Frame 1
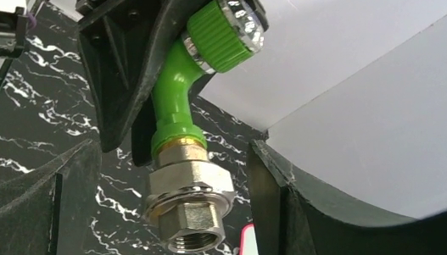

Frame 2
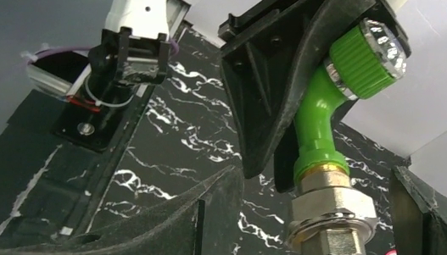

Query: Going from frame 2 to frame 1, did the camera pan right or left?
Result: right
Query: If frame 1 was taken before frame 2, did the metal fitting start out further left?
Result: yes
